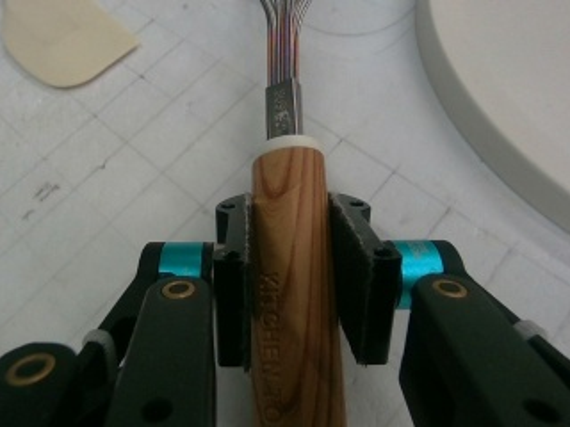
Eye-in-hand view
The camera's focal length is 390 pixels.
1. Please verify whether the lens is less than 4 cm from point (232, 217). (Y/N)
N
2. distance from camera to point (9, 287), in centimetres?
11.4 cm
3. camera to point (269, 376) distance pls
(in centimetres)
7.6 cm
